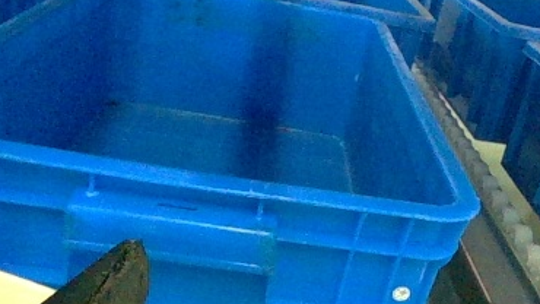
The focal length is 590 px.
1. How far do I shift left or right to line up with the empty crate at (168, 180)? Use m. Leave out the unit. Positive means right.
-0.090
